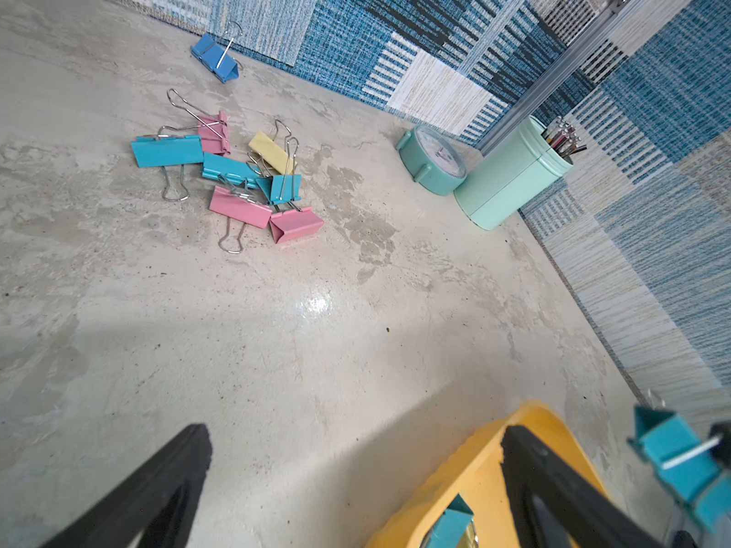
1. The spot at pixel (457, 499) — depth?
216 millimetres.
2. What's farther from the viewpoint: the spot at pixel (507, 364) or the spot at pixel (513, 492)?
The spot at pixel (507, 364).
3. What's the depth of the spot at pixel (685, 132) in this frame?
548 millimetres.
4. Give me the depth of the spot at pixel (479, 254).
504 millimetres.
